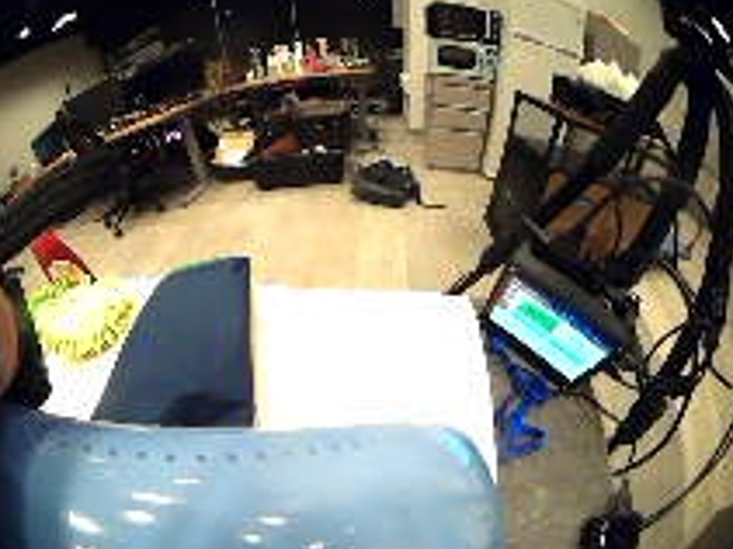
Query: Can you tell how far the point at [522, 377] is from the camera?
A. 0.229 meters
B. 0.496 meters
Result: A. 0.229 meters
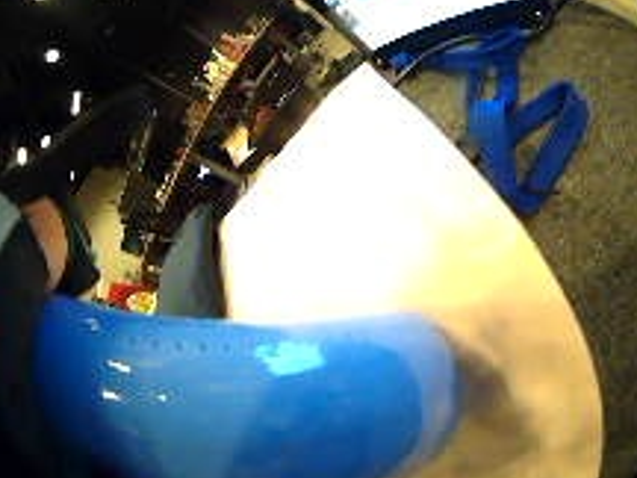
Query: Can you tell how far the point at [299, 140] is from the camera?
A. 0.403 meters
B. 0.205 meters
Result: B. 0.205 meters
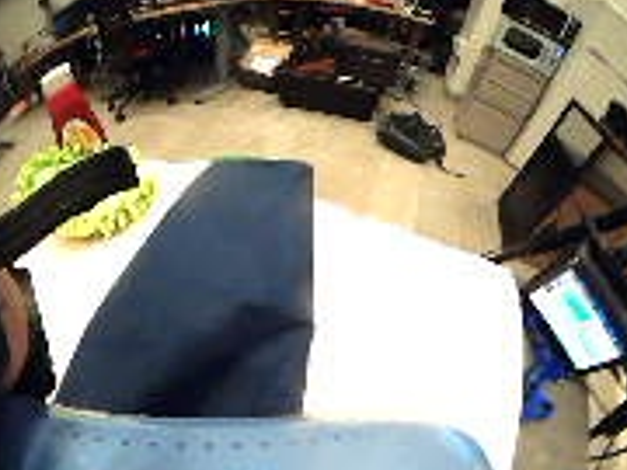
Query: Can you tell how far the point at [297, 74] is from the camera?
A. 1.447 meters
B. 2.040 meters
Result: A. 1.447 meters
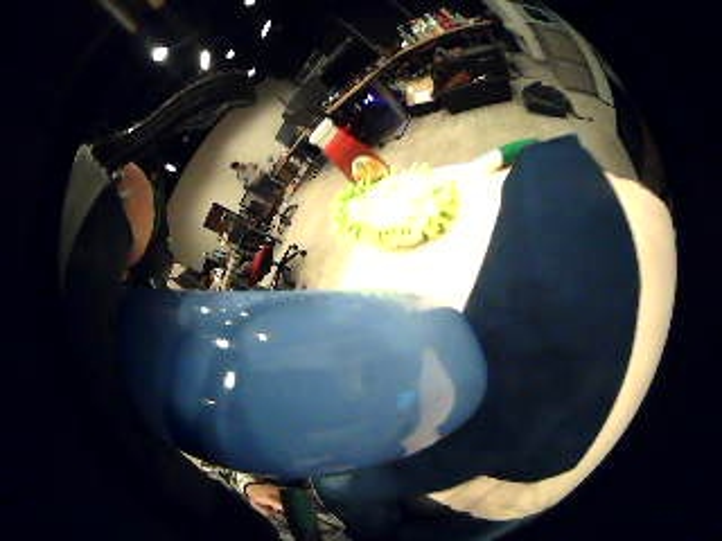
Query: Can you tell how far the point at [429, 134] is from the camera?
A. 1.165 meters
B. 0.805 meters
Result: A. 1.165 meters
